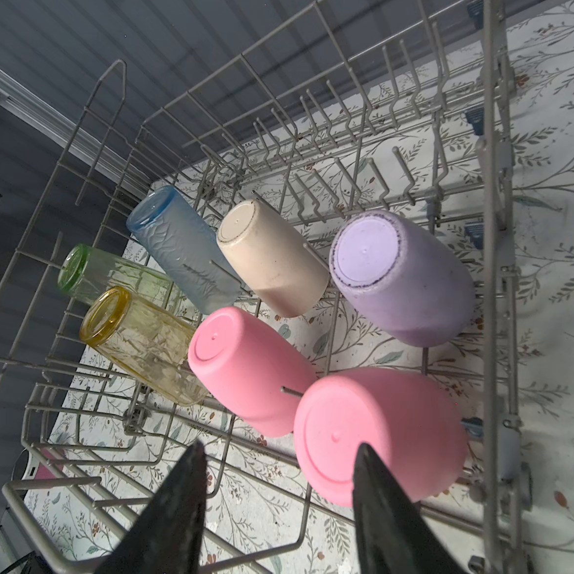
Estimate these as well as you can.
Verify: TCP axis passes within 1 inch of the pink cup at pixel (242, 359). no
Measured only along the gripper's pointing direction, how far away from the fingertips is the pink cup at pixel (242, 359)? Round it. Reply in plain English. The gripper's remaining advance to be level with the pink cup at pixel (242, 359) is 13 centimeters.
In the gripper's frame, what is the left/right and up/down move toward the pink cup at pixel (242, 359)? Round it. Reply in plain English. The in-plane displacement from the gripper axis to the pink cup at pixel (242, 359) amounts to 2 centimeters to the left and 8 centimeters down.
